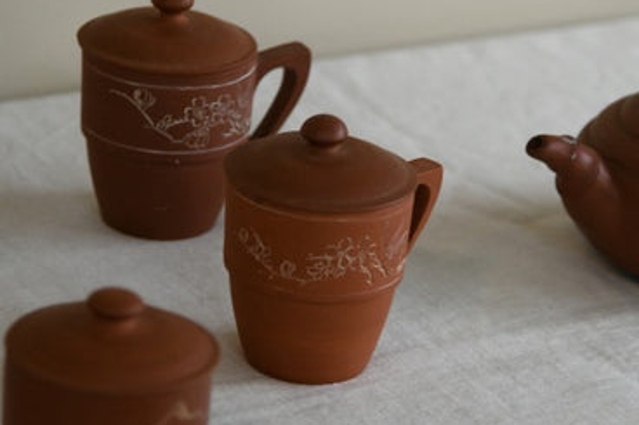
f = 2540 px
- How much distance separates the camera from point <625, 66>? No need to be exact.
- The depth is 148 cm.
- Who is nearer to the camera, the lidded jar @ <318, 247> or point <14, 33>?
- It's the lidded jar @ <318, 247>.
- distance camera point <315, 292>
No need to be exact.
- Approximately 106 cm.
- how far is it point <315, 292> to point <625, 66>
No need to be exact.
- The distance is about 46 cm.
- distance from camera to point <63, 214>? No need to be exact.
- Maybe 122 cm.
